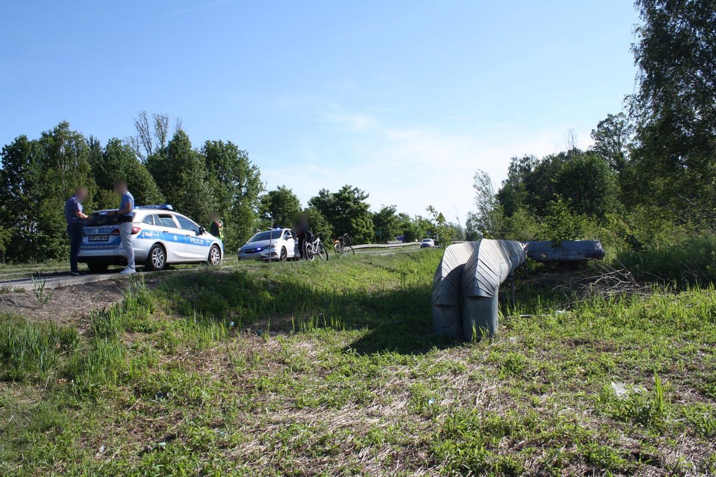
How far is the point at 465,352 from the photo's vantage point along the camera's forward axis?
578 centimetres

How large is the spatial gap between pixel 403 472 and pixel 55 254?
30649mm

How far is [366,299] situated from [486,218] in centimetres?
919

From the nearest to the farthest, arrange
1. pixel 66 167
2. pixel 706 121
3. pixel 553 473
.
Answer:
pixel 553 473, pixel 706 121, pixel 66 167

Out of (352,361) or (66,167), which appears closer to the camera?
(352,361)

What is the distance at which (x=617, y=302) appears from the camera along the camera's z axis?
8.06 metres

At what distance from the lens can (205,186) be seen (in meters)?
40.1

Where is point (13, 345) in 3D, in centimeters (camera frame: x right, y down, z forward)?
(-348, 108, 497)

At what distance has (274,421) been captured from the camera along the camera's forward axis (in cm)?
414

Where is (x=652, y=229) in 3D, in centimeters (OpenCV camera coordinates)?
(1080, -34, 1803)

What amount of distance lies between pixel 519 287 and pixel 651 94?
709 inches

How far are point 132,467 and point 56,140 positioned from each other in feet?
126

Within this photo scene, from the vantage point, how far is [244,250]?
1895 cm

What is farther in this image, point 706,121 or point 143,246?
point 706,121

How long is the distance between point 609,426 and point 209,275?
7.40 m

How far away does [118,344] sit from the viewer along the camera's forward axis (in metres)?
5.47

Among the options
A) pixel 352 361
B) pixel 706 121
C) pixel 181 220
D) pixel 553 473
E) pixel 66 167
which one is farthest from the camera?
pixel 66 167

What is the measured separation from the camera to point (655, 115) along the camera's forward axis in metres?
23.3

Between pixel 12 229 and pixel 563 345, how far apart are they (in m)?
30.7

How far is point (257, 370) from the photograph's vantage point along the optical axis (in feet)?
17.9

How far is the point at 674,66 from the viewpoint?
22031mm

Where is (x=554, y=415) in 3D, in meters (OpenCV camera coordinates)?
(1.53, 1.38, 3.84)

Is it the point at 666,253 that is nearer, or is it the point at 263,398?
the point at 263,398
